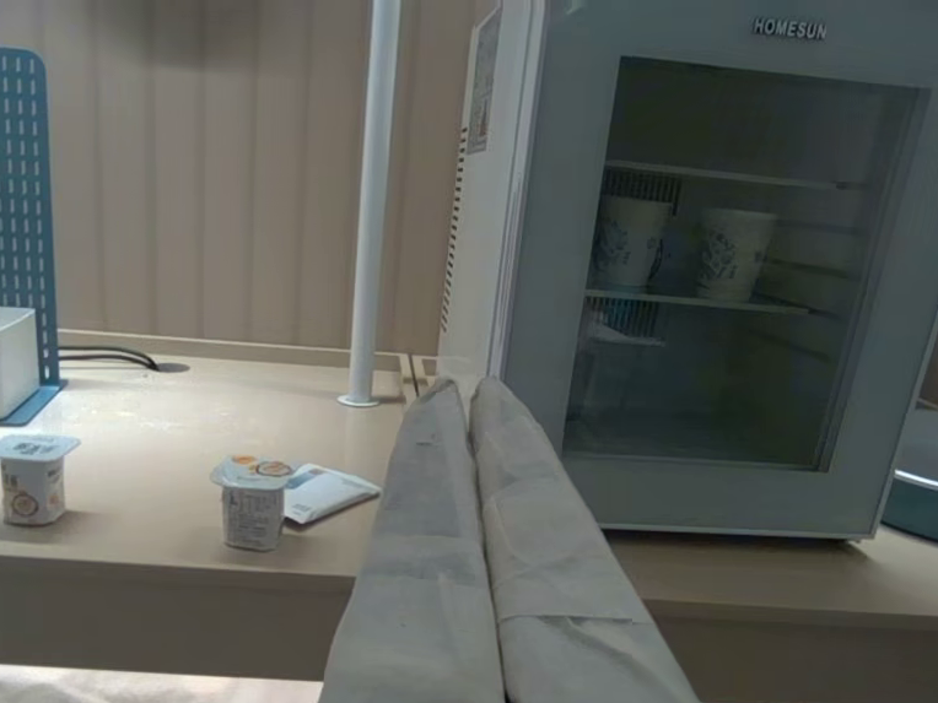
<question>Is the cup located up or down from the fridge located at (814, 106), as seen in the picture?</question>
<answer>down</answer>
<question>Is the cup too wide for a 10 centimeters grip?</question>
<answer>No.</answer>
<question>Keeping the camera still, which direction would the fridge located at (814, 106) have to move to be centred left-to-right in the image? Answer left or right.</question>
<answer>left</answer>
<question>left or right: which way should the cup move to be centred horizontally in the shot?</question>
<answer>left</answer>
